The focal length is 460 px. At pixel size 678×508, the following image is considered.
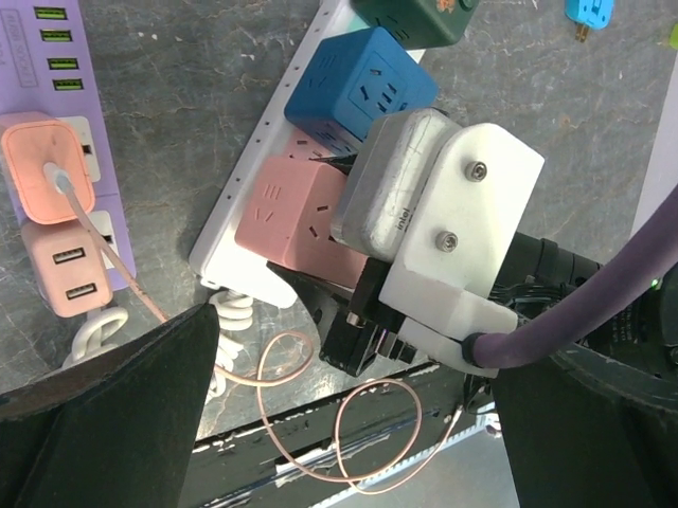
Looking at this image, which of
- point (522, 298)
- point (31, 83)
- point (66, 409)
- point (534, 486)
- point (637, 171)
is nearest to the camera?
point (66, 409)

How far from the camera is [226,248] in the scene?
30.1 cm

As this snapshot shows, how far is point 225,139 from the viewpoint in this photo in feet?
1.01

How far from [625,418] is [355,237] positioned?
7.4 centimetres

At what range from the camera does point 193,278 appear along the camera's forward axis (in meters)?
0.32

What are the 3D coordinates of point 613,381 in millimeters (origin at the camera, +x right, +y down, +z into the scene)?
(50, 23, 81)

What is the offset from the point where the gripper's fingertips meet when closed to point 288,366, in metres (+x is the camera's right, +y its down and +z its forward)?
(-0.046, 0.078, 0.245)

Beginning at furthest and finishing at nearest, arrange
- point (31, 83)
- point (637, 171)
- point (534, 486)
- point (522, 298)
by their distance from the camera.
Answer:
point (637, 171) > point (31, 83) > point (522, 298) > point (534, 486)

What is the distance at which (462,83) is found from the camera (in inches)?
16.27

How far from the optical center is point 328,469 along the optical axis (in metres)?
0.46

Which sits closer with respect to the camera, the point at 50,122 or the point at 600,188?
the point at 50,122

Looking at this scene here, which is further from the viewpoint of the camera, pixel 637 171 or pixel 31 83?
pixel 637 171

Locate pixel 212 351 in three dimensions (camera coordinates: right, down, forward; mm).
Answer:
(-39, 30, 143)

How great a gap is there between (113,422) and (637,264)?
0.09 metres

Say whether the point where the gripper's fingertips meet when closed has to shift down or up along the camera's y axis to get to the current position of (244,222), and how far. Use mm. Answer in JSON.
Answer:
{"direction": "up", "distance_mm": 38}

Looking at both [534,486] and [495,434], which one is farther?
[495,434]

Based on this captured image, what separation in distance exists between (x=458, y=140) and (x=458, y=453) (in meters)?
0.57

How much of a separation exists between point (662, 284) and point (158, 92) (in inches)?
10.75

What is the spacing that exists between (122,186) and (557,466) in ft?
0.89

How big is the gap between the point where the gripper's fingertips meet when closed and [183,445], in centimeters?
6.1

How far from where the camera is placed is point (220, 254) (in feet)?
0.99

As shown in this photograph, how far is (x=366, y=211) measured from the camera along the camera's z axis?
11.9cm

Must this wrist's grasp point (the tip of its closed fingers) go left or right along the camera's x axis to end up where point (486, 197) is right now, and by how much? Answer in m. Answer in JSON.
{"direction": "right", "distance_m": 0.036}

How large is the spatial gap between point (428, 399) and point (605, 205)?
0.38 meters

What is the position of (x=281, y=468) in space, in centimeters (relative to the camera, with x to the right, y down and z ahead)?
(-5.3, 19.7, 42.1)

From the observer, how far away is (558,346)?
8.2cm

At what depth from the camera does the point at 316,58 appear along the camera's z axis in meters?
0.28
